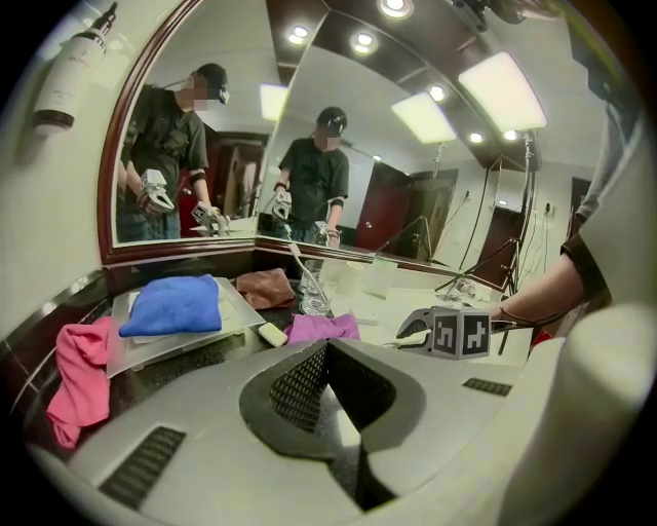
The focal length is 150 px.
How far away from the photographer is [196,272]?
322mm

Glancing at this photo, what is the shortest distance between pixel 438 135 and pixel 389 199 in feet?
4.288

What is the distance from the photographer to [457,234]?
4.396 feet

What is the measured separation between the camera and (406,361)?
6.6 cm

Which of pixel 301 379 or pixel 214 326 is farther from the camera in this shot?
pixel 214 326

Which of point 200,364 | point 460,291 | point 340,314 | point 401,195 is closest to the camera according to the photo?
point 200,364

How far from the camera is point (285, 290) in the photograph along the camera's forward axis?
0.385m

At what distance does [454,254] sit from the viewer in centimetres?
135.9

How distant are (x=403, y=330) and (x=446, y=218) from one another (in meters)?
1.773

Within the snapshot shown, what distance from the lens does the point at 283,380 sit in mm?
58

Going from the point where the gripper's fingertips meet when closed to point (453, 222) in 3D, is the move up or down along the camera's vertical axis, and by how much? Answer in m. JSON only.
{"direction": "up", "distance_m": 0.470}

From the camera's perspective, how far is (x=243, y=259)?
0.434m

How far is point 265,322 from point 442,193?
2150mm

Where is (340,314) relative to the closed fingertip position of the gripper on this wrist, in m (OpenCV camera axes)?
(0.030, 0.095, 0.299)

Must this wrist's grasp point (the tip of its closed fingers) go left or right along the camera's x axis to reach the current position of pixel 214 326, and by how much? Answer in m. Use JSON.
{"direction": "left", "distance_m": 0.173}

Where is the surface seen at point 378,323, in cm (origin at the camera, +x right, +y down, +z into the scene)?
(14.3, 17.2, 39.8)

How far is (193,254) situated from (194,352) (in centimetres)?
22.5

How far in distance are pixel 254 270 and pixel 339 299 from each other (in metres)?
0.292

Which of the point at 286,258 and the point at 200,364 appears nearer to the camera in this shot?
the point at 200,364

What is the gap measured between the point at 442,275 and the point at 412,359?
0.971 metres

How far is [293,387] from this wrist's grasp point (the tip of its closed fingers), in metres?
0.054

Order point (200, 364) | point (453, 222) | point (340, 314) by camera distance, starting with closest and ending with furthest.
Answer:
point (200, 364) → point (340, 314) → point (453, 222)

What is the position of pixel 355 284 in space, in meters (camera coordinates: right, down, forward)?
(0.101, 0.080, 0.523)

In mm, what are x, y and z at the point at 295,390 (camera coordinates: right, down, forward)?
(-16, 67, 65)

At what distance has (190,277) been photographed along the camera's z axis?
0.259 metres

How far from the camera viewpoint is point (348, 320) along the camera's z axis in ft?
1.087

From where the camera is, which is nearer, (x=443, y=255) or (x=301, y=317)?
(x=301, y=317)
